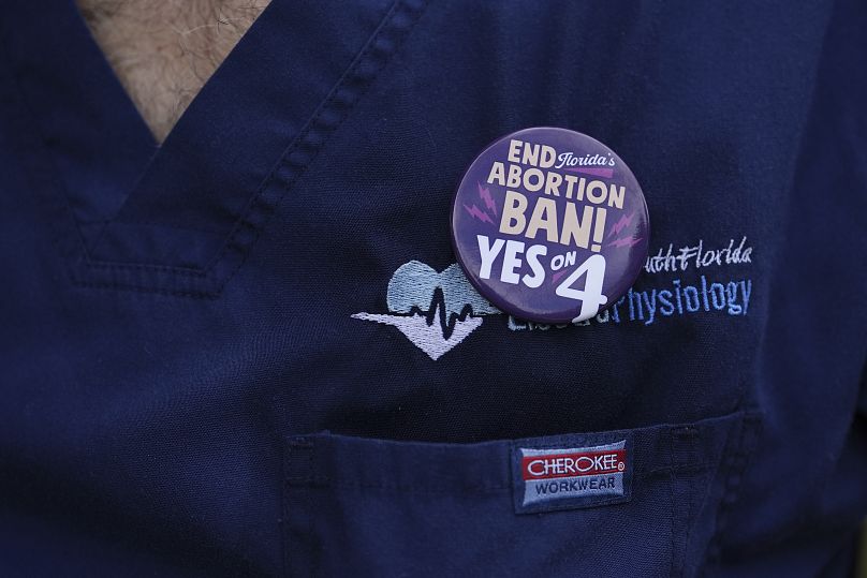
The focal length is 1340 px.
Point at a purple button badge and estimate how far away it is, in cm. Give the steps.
Position in the image: (550, 225)
Opposite edges: (471, 165), (630, 285)
Size in the image = √((630 − 471)² + (285 − 165)²) = 199 px
Real size ≈ 5.7 cm
Distance from the camera = focal length × real size / size in the image = 1340 × 5.7 / 199 = 38.4 cm
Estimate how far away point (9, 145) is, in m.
0.41
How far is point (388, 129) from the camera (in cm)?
39.3
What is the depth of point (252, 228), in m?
0.39
